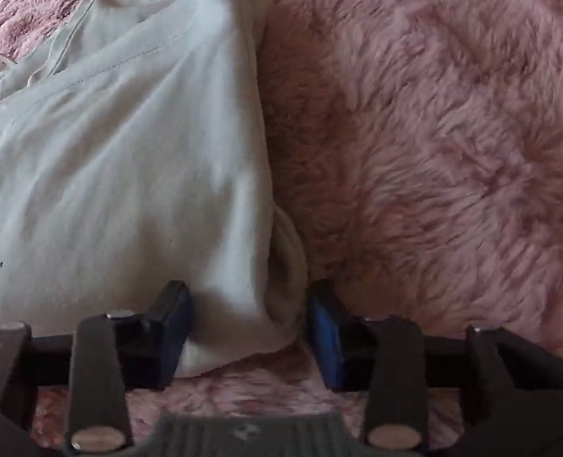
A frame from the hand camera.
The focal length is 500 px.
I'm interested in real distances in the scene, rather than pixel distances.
Prompt: Between point (447, 231) and point (376, 36), how far is it?
Response: 11.2 centimeters.

Prompt: how far is point (248, 372) from point (328, 128) in real life
Response: 10.8 centimeters.

Prompt: Relative to the camera, is point (376, 36) farther off than point (446, 320)?
Response: Yes.

Prompt: I'd like the distance from the camera to point (390, 215).
Response: 16.9 centimeters.

Prompt: What distance separates point (510, 50) from point (446, 320)?
Response: 11.8 centimeters.

Prompt: How far into the scene is point (447, 231), counting from the camera?
Response: 15.7 centimeters.

Prompt: Point (248, 372) is it farther from camera than point (328, 128)?
Response: No.

